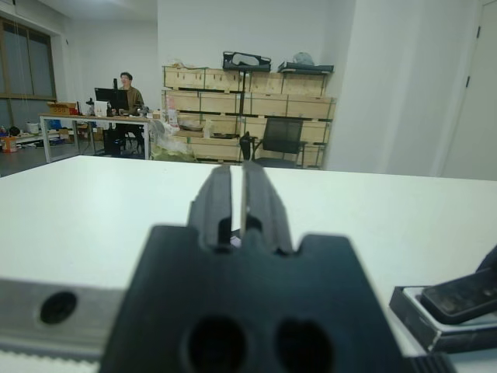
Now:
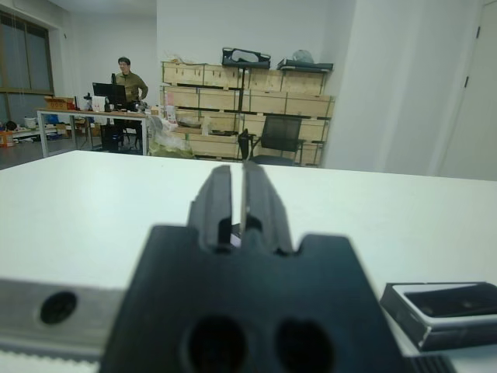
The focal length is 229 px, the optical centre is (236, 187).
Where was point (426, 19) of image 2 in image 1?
[426, 20]
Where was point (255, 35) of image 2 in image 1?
[256, 38]
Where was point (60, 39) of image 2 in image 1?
[62, 45]
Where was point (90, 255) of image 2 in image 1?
[92, 260]
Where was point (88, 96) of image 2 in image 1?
[90, 101]
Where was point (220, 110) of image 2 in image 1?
[222, 113]
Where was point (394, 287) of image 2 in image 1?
[404, 290]
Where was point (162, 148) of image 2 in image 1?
[164, 151]
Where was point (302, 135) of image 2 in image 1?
[303, 137]
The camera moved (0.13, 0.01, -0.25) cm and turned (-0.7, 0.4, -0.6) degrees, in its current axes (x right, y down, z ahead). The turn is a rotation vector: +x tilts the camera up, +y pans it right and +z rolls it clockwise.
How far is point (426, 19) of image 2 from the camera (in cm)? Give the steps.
Same point in image 1: (426, 20)
Lens distortion: too large to triangulate
Estimated depth ≈ 206.1 cm
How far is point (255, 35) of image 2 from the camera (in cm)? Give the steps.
Same point in image 1: (256, 38)
Lens distortion: small
With the camera's turn undone = (256, 38) rotated by (0.7, -0.4, 0.6) degrees = (256, 34)
Parallax in x = 256 − 255 = 1 px, too small to triangulate
Estimated depth ≈ 295.3 cm
